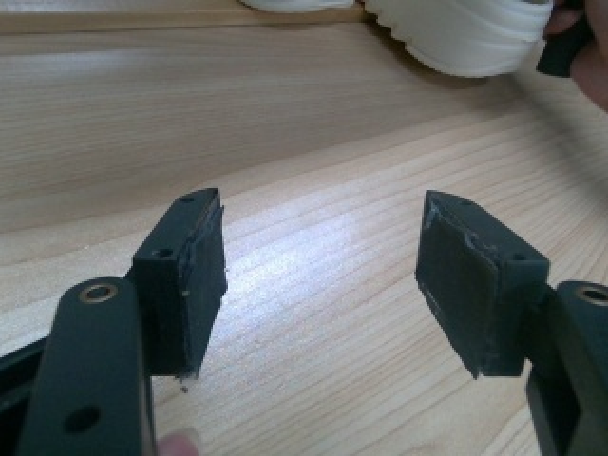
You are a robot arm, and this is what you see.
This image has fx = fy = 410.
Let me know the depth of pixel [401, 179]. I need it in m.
0.214 m.
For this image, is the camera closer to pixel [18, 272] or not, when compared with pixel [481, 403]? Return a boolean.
True
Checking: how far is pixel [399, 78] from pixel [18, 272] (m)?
It's about 0.236 m.
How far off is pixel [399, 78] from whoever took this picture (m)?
It's roughly 0.269 m from the lens.
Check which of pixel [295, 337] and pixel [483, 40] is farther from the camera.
Probably pixel [483, 40].
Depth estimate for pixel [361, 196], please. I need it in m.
Its depth is about 0.197 m.
